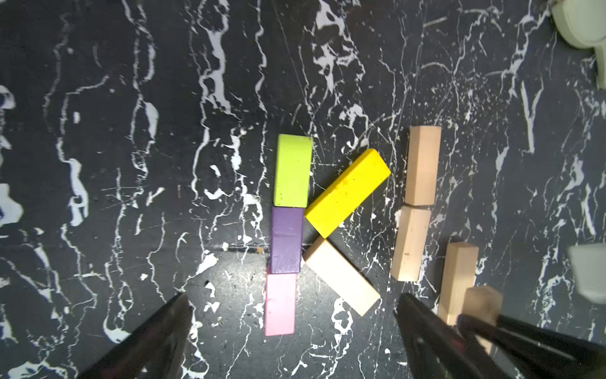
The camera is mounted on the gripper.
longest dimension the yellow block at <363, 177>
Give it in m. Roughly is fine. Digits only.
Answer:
0.09
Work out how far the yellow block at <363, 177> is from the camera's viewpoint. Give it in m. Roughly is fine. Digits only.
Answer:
0.20
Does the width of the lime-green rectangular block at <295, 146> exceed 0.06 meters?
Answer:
no
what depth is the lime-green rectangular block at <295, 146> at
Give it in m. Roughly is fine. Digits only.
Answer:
0.19
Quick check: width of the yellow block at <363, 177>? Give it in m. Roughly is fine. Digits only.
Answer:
0.03
